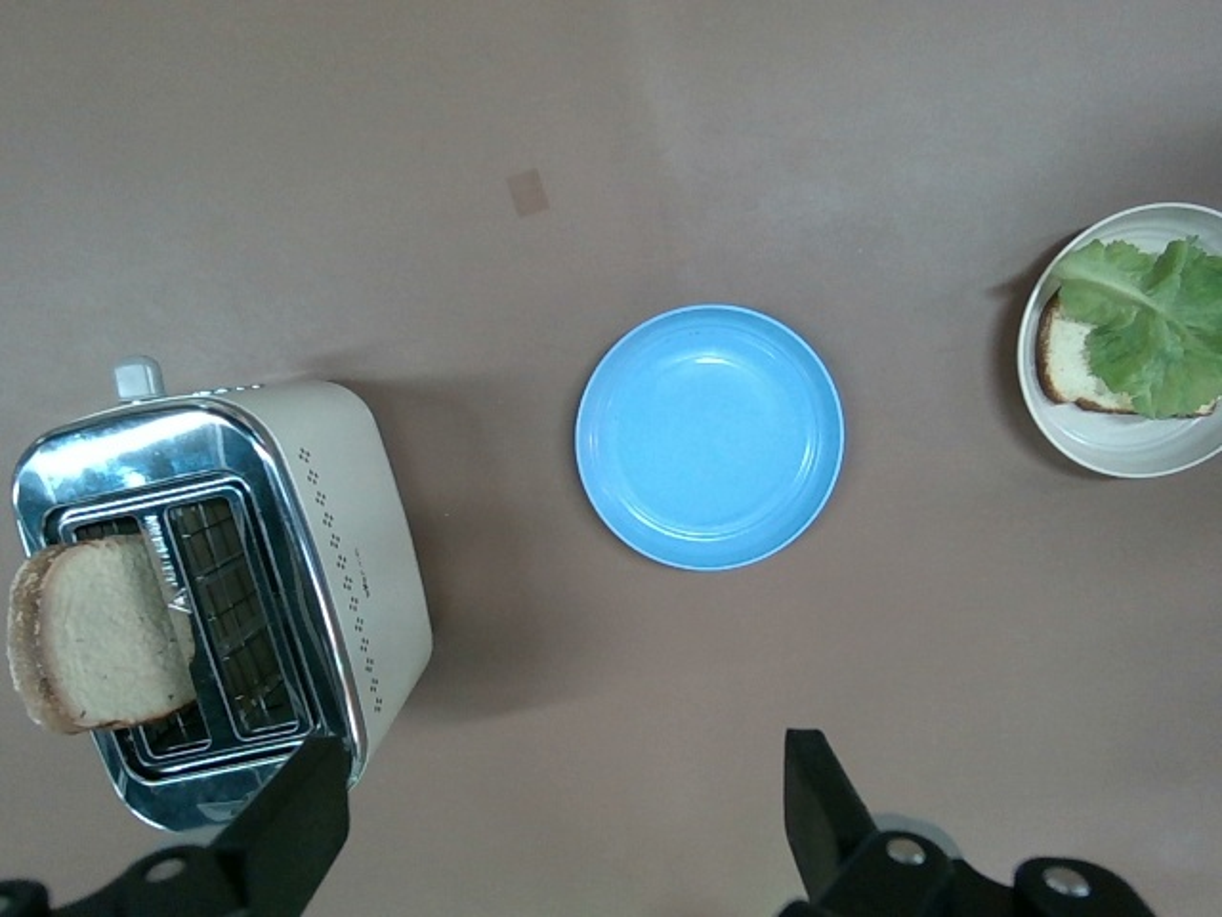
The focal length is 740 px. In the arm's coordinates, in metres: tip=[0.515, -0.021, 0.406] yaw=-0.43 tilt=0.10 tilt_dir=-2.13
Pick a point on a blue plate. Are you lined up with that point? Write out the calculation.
Blue plate: at (711, 419)
Spot straight below the gripper: (609, 451)
Error right in the picture ≈ 0.077 m
Error up in the picture ≈ 0.021 m
Picture right, in the arm's axes = (cos(yaw), sin(yaw)) = (cos(-0.43), sin(-0.43)) = (0.909, -0.417)
Picture up, in the arm's axes = (-sin(yaw), cos(yaw)) = (0.417, 0.909)
Move = error right × picture right + error up × picture up = 0.077 × (0.909, -0.417) + 0.021 × (0.417, 0.909) = (0.079, -0.013) m
Target = tip + move = (0.515, -0.021) + (0.079, -0.013) = (0.594, -0.034) m
Distance to move = √(0.079² + (-0.013)²) = 0.080 m
Lined up (within 0.02 m)? 0.080 ≥ 0.02, so no
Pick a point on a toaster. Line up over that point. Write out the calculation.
Toaster: at (256, 491)
Spot straight below the gripper: (609, 451)
Error right in the picture ≈ -0.186 m
Error up in the picture ≈ 0.009 m, ignoring height (the point only appears below the landing spot because of the viewpoint)
Picture right, in the arm's axes = (cos(yaw), sin(yaw)) = (cos(-0.43), sin(-0.43)) = (0.909, -0.417)
Picture up, in the arm's axes = (-sin(yaw), cos(yaw)) = (0.417, 0.909)
Move = error right × picture right + error up × picture up = -0.186 × (0.909, -0.417) + 0.009 × (0.417, 0.909) = (-0.165, 0.086) m
Target = tip + move = (0.515, -0.021) + (-0.165, 0.086) = (0.350, 0.065) m
Distance to move = √((-0.165)² + 0.086²) = 0.186 m
Lined up already (within 0.02 m)? 0.186 ≥ 0.02, so no
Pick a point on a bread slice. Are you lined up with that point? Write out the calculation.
Bread slice: at (100, 650)
Spot straight below the gripper: (609, 451)
Error right in the picture ≈ -0.262 m
Error up in the picture ≈ -0.067 m
Picture right, in the arm's axes = (cos(yaw), sin(yaw)) = (cos(-0.43), sin(-0.43)) = (0.909, -0.417)
Picture up, in the arm's axes = (-sin(yaw), cos(yaw)) = (0.417, 0.909)
Move = error right × picture right + error up × picture up = -0.262 × (0.909, -0.417) + (-0.067) × (0.417, 0.909) = (-0.266, 0.048) m
Target = tip + move = (0.515, -0.021) + (-0.266, 0.048) = (0.249, 0.027) m
Distance to move = √((-0.266)² + 0.048²) = 0.270 m
Lined up (within 0.02 m)? 0.270 ≥ 0.02, so no
